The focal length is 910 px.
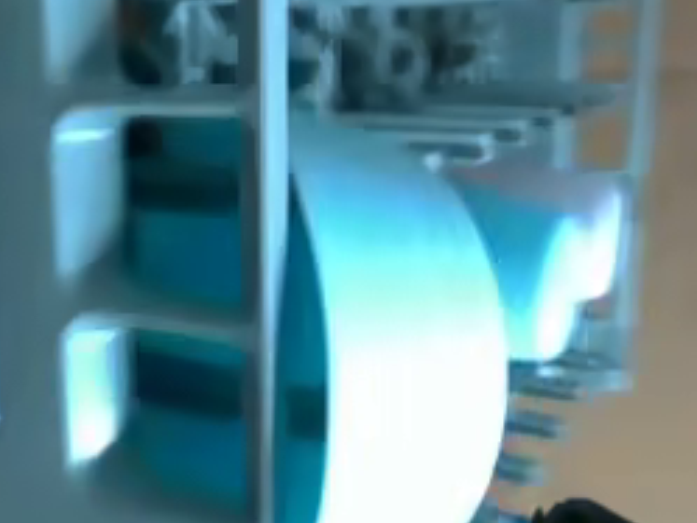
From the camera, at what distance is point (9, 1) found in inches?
6.02

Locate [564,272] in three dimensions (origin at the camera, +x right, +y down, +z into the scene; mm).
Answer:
(76, 4, 358)

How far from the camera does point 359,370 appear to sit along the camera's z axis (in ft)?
0.513

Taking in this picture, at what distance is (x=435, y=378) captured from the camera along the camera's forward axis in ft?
0.568

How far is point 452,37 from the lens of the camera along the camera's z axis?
500 mm

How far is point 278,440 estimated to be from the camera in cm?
15.8

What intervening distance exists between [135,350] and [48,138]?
0.149 feet

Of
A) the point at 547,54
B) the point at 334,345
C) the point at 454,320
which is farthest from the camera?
the point at 547,54

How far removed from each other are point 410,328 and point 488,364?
0.094 feet

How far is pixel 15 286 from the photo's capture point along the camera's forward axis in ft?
0.546

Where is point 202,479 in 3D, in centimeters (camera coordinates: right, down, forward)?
(-2.8, 4.1, 17.0)

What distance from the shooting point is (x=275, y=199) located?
150 mm

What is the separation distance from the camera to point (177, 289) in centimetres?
16.3

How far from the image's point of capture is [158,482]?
0.564ft

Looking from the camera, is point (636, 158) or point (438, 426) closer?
point (438, 426)

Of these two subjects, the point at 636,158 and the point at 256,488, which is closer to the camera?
the point at 256,488

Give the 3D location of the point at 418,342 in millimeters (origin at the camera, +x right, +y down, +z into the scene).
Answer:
(11, 14, 168)

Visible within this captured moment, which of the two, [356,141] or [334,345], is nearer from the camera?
[334,345]

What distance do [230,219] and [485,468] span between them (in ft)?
0.261

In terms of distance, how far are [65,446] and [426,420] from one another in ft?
0.224

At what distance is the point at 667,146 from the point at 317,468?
681 millimetres

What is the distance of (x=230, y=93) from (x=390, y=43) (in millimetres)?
285

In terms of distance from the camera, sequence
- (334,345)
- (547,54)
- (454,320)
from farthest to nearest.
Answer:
1. (547,54)
2. (454,320)
3. (334,345)
